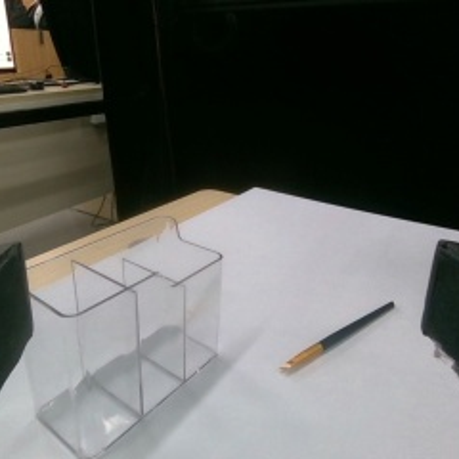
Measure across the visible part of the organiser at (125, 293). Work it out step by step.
Physical span ≈ 13.0 cm
Edge pixels: (124, 230), (124, 433)
Apparent span = 433 - 230 = 203 px
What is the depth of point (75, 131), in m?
1.756
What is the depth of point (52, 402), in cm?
24.0
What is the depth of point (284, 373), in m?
0.301
